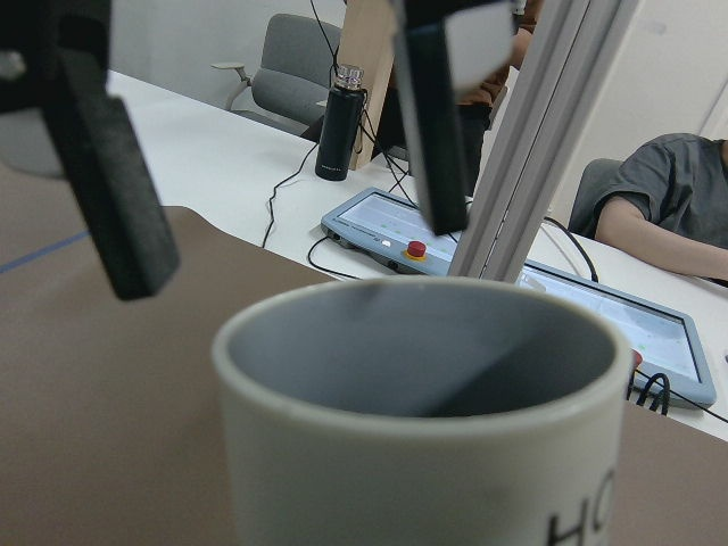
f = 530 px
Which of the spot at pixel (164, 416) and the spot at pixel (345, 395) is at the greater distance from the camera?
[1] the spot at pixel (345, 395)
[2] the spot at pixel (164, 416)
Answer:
2
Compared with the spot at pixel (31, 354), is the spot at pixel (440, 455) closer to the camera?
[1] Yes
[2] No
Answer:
1
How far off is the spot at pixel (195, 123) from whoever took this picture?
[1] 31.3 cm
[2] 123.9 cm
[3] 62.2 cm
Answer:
2
